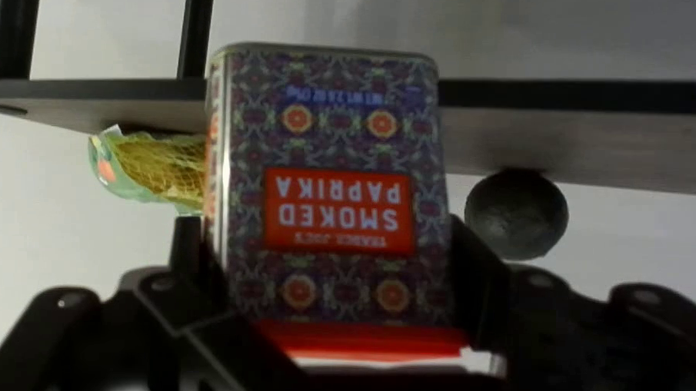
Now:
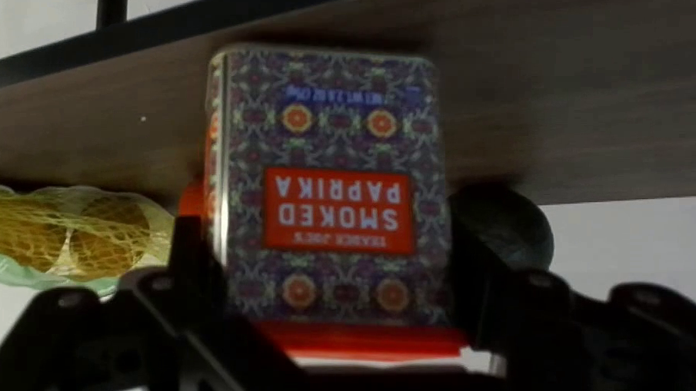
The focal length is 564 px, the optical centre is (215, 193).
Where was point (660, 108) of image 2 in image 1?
[665, 160]
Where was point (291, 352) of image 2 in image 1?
moved
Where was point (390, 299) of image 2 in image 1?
moved
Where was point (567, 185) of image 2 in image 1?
[586, 177]
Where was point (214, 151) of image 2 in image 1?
moved
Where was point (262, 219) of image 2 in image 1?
moved
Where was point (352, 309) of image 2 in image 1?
moved
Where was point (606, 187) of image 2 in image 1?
[616, 182]
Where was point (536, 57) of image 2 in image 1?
[588, 135]
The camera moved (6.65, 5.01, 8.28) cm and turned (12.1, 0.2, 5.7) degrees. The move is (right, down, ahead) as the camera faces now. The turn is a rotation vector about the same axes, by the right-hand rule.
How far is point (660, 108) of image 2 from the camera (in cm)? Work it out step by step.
Match in image 1: (665, 160)
Lens distortion: small
Without the rotation = (665, 160) rotated by (-12.1, -0.2, -5.7) degrees = (663, 235)
Parallax in y = 235 − 108 = 127 px
Pixels from centre = 235 − 193 = 42 px
Depth = (focal length × move down − pixels from centre × move ahead) / parallax = (564 × 5.01 − 42 × 8.28) / 127 = (2825.64 − 347.76) / 127 = 2477.88 / 127 = 19.5 cm
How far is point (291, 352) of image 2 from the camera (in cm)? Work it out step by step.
Match in image 1: it moved, so can't triangulate
Depth by eye ≈ 12.0 cm
